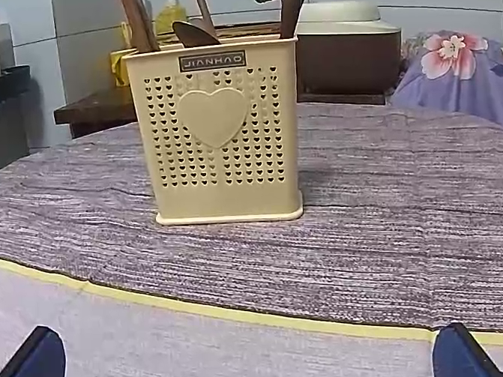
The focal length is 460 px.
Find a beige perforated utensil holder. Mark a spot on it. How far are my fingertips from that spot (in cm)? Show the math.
Where the fingertips would meet: at (252, 324), depth ≈ 12.9 cm
Beige perforated utensil holder: at (216, 114), depth ≈ 36.6 cm
Forward = object depth - fingertip depth = 36.6 - 12.9 = 23.7 cm
Right of the fingertips ≈ -2.7 cm
Down from the fingertips ≈ -10.3 cm
Total distance = √(forward² + right² + down²) = √(23.7² + (-2.7)² + (-10.3)²) = 26.0 cm
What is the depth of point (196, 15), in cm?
136.3
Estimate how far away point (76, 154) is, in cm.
66.2
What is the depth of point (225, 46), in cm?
34.2
